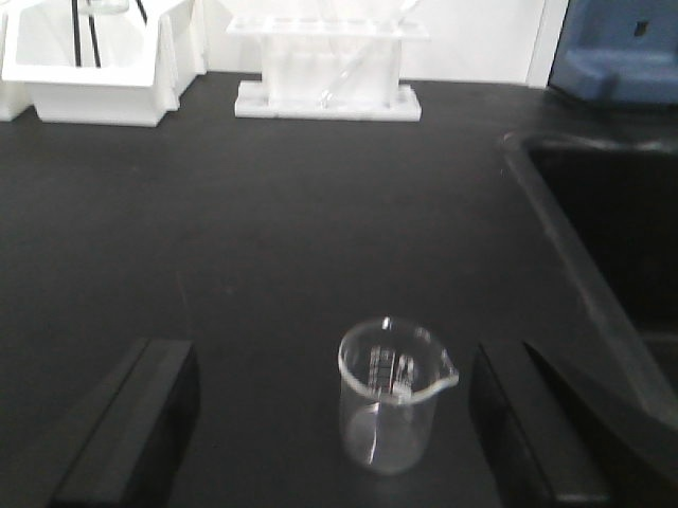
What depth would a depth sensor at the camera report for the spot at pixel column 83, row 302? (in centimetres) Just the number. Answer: 35.2
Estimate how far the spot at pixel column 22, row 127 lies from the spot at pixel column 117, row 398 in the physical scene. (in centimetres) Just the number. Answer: 59.6
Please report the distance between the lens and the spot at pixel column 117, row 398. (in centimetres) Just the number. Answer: 9.3
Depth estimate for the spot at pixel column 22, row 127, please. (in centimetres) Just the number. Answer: 58.2
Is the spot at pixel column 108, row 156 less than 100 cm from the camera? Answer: Yes
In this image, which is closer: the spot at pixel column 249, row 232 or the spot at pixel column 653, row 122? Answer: spot at pixel column 249, row 232
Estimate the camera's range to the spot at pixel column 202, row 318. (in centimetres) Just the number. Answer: 34.3
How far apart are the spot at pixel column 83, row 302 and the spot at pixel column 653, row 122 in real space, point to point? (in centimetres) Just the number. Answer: 64.0
